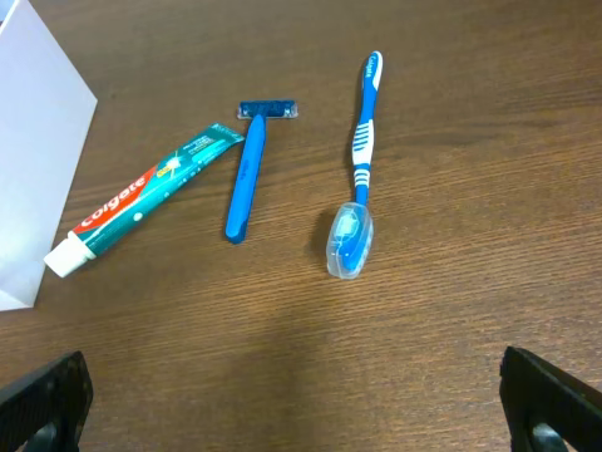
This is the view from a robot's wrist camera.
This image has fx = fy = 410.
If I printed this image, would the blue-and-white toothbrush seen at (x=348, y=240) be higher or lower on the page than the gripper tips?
higher
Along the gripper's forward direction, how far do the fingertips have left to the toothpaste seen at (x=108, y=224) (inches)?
5.9 in
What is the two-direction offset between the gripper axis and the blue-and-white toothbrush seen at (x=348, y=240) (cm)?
3.1 cm to the right, 2.2 cm down
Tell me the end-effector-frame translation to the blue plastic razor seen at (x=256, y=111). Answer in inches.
0.9 in to the left, 0.9 in up, 9.1 in forward
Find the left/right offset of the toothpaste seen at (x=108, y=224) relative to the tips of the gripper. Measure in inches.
4.2 in to the left
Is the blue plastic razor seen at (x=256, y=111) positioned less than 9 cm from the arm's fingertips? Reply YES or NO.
NO
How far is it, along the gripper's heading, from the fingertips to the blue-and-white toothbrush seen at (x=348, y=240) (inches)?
4.5 in
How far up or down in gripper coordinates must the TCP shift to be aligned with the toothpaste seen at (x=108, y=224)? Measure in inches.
1.2 in down
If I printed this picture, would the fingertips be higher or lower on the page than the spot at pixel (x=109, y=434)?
higher
